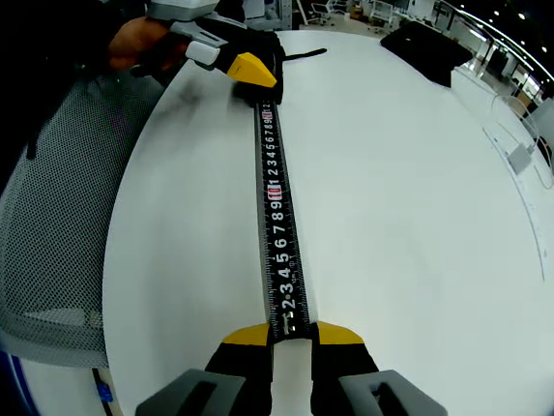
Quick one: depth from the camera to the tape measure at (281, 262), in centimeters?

Approximately 12.1 centimeters.

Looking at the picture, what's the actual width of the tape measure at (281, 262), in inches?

I'd put it at 0.9 inches.

